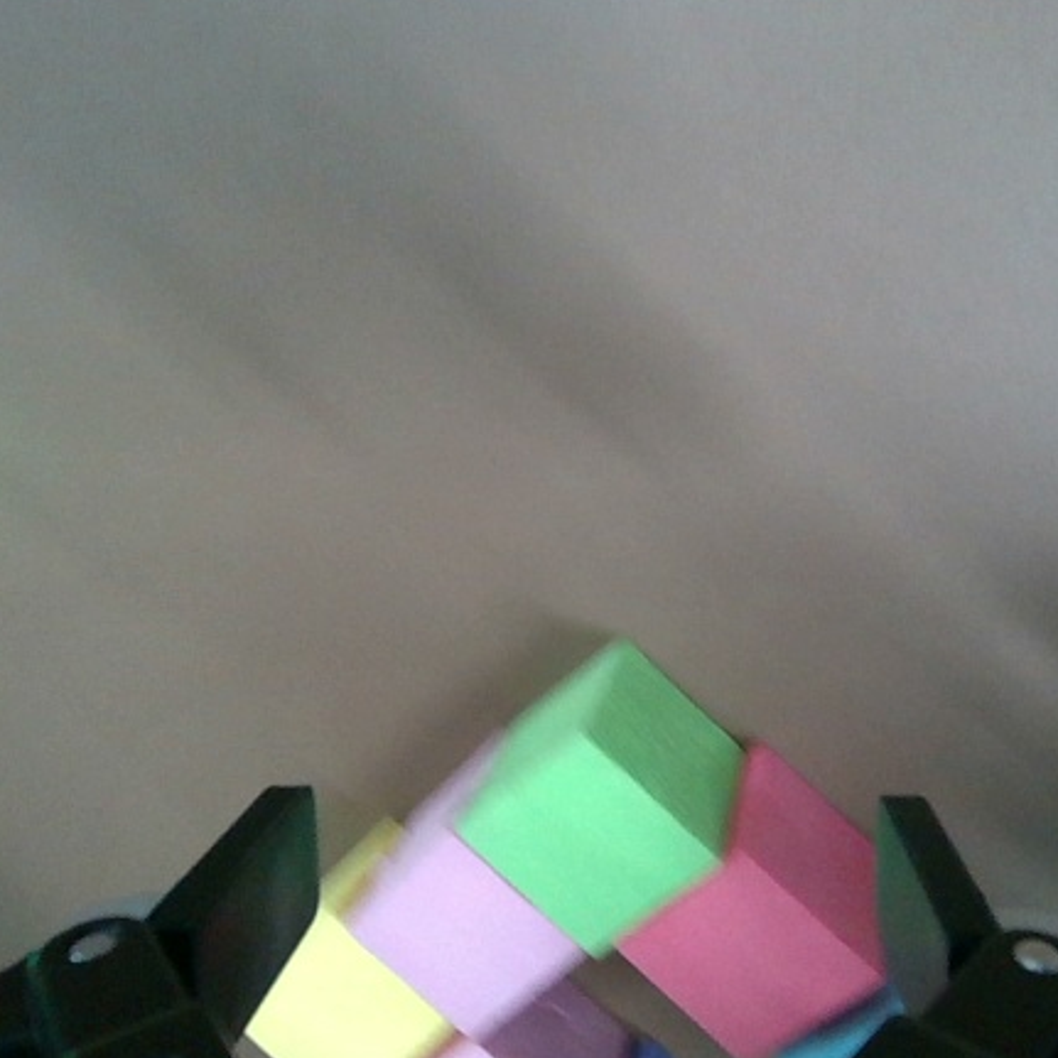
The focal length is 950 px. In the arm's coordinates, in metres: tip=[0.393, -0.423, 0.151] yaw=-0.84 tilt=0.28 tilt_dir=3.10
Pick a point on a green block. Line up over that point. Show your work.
Green block: at (597, 796)
Where the gripper would land: (719, 540)
Error right in the picture ≈ -0.028 m
Error up in the picture ≈ -0.062 m
Picture right, in the arm's axes = (cos(yaw), sin(yaw)) = (cos(-0.84), sin(-0.84)) = (0.667, -0.745)
Picture up, in the arm's axes = (-sin(yaw), cos(yaw)) = (0.745, 0.667)
Move = error right · picture right + error up · picture up = -0.028 · (0.667, -0.745) + (-0.062) · (0.745, 0.667) = (-0.065, -0.020) m
New position = tip + move = (0.393, -0.423) + (-0.065, -0.020) = (0.328, -0.443) m
Distance to move = √((-0.065)² + (-0.020)²) = 0.068 m
Lined up before the move (within 0.02 m)? 0.068 ≥ 0.02, so no
